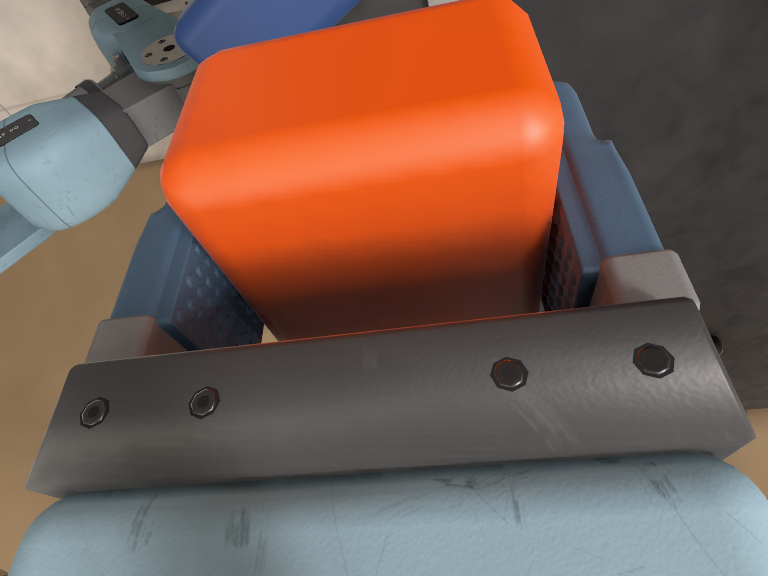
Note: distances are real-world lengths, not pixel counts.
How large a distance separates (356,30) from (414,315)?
5.8 cm

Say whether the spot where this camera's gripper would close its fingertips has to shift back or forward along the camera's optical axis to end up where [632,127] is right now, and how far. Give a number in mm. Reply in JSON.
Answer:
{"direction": "forward", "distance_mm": 185}

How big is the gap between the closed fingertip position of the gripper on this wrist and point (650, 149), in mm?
277

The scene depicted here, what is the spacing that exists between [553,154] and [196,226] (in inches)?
2.36

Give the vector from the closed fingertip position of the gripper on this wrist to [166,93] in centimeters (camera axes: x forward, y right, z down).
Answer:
(61.8, -33.8, -27.3)

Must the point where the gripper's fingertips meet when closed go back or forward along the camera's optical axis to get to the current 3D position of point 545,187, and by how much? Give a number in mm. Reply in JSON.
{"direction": "back", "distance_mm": 50}

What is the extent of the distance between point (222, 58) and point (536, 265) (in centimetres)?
7.3

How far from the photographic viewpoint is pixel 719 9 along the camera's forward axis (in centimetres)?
25.3

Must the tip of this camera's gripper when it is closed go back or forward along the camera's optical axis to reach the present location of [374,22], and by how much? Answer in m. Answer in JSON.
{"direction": "back", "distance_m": 0.040}

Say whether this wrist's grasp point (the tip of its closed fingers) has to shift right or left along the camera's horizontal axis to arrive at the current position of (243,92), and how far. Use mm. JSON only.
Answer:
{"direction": "left", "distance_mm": 23}

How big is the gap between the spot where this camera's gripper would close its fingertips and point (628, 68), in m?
0.23

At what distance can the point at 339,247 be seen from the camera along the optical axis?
87 millimetres

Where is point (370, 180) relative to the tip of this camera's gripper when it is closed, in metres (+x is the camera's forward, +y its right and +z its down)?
(-0.054, -0.001, 0.014)

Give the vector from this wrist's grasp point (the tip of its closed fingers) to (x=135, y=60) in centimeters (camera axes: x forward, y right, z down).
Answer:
(62.9, -39.2, -32.9)

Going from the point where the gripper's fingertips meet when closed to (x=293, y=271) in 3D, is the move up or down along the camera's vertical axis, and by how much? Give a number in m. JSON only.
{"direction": "down", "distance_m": 0.027}

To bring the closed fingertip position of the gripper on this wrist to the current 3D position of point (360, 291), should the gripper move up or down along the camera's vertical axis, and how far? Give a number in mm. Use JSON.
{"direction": "down", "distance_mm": 31}

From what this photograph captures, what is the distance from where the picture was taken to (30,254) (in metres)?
1.39

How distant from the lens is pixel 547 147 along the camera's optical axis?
0.07 meters

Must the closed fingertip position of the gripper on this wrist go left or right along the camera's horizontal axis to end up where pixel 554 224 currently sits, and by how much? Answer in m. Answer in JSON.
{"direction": "right", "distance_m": 0.034}

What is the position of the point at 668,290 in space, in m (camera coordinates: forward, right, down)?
(0.071, 0.042, 0.000)
